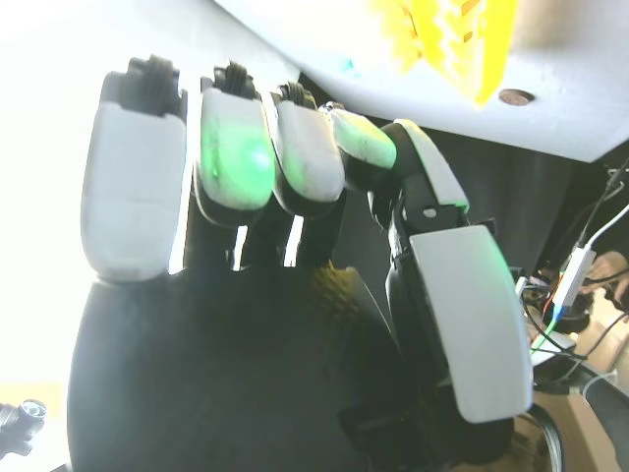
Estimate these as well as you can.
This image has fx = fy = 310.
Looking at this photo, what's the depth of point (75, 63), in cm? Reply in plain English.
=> From where the picture was taken, point (75, 63) is about 36.0 centimeters away.
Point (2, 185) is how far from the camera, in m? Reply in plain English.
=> Seen from the camera, point (2, 185) lies at a depth of 0.342 meters.
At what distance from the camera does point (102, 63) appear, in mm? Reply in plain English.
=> Along the camera's viewing axis, point (102, 63) is 379 millimeters out.
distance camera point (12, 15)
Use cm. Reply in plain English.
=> Point (12, 15) sits 31.2 centimeters from the camera.
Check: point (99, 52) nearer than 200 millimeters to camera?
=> nope
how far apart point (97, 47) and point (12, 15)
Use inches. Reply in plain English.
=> Measured in 3D, the distance from point (97, 47) to point (12, 15) is 3.2 inches.
